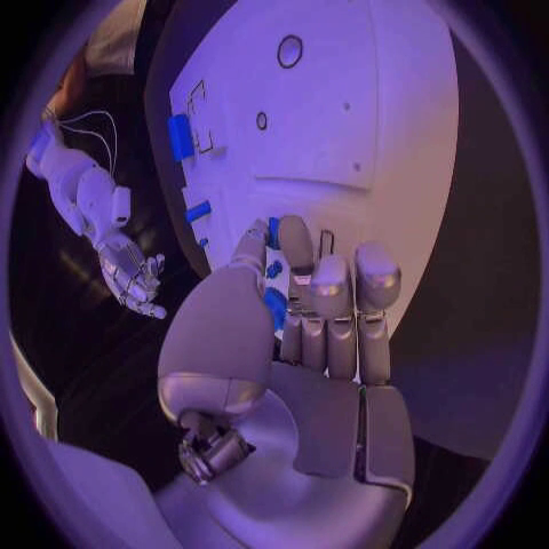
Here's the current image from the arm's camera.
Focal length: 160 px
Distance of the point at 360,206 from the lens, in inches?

About 3.7 inches.

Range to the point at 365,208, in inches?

3.6 inches from the camera.

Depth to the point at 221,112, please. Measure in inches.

The camera is 5.2 inches from the point at 221,112.

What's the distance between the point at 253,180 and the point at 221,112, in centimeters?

Roughly 7.7 centimeters.

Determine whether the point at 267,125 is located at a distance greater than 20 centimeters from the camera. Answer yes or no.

No

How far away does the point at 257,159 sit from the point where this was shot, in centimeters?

About 12.8 centimeters.

